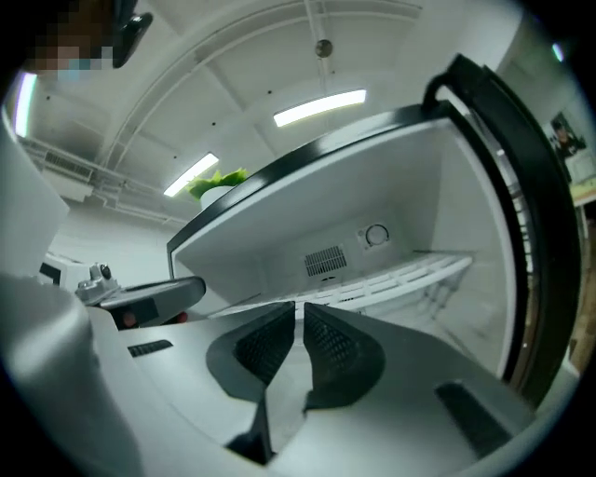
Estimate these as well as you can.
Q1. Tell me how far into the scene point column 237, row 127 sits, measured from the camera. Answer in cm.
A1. It's about 207.5 centimeters away.

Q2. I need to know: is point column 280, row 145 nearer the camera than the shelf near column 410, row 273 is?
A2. Nope

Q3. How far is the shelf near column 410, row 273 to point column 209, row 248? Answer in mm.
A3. Somewhere around 262 millimeters.

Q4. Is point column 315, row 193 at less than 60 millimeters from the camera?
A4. Nope

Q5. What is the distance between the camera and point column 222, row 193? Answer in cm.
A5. Somewhere near 25.6 centimeters.

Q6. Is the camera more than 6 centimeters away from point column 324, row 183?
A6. Yep

